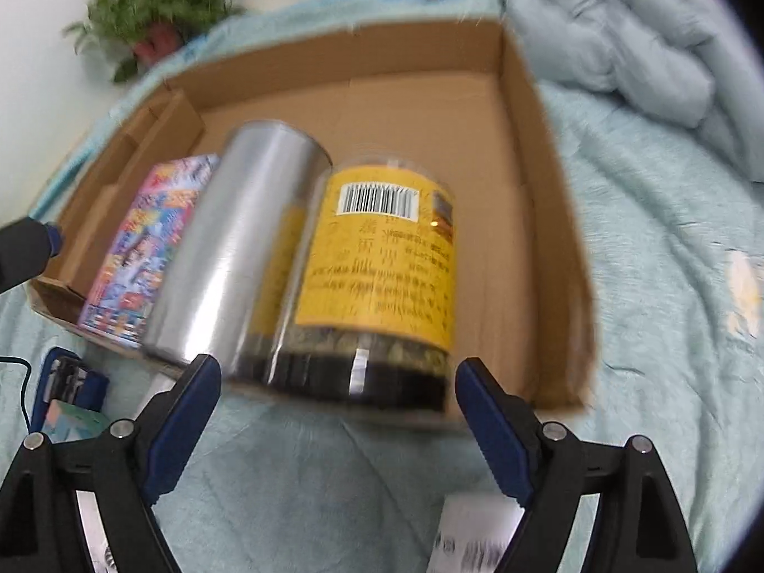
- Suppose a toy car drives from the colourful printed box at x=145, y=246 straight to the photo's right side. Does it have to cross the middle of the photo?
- yes
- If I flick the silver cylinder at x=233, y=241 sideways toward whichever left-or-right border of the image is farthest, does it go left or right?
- right
